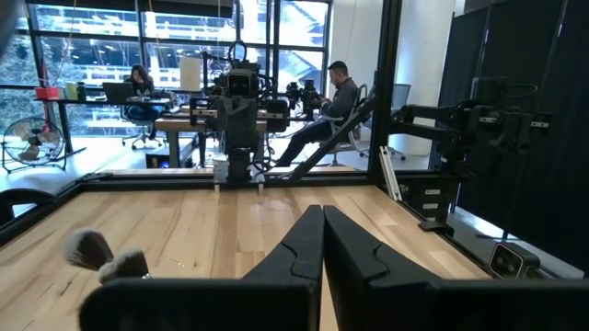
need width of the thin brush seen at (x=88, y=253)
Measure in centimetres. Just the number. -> 3.9
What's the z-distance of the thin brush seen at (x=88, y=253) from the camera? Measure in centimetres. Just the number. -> 25.4
